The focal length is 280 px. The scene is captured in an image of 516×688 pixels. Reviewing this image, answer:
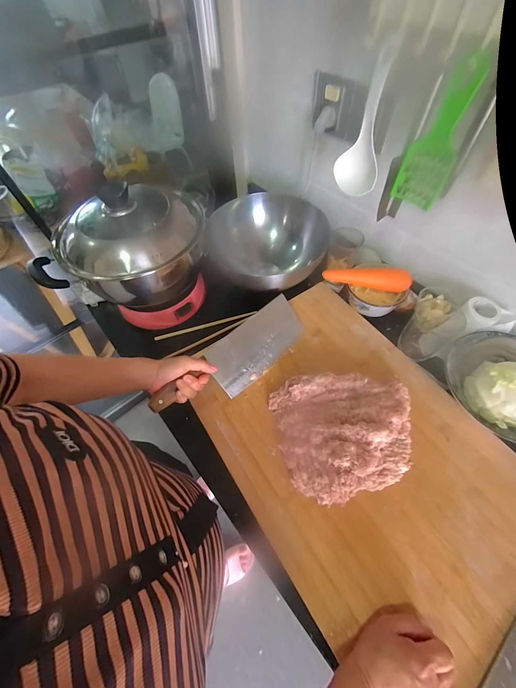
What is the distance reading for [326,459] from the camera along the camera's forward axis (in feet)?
1.44

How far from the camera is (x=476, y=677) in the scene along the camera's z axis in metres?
0.32

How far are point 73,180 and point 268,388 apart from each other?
86.3cm

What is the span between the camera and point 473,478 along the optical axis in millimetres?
428

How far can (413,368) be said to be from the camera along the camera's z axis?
0.52 m

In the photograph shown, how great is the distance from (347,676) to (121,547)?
30.6cm

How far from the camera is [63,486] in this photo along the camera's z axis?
0.19 m

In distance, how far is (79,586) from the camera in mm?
164

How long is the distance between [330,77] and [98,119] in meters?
0.80

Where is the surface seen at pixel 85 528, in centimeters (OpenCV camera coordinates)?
(-11.7, 12.5, 18.8)

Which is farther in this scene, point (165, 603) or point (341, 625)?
point (341, 625)

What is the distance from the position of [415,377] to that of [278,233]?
41.9 cm

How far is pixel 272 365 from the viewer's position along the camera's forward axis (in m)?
0.54

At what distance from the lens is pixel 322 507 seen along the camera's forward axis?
422 mm

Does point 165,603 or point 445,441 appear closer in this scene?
point 165,603

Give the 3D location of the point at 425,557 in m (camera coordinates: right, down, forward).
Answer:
(0.231, 0.296, 0.383)

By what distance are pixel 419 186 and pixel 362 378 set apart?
31.3cm

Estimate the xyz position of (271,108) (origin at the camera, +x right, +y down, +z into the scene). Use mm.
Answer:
(32, -543, 639)

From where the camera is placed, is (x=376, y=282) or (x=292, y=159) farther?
(x=292, y=159)

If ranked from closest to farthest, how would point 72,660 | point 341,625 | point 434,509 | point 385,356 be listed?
point 72,660 < point 341,625 < point 434,509 < point 385,356

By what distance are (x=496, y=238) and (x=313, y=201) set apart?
0.40m

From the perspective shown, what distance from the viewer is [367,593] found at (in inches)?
14.46

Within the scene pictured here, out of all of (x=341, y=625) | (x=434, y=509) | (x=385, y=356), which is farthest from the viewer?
(x=385, y=356)
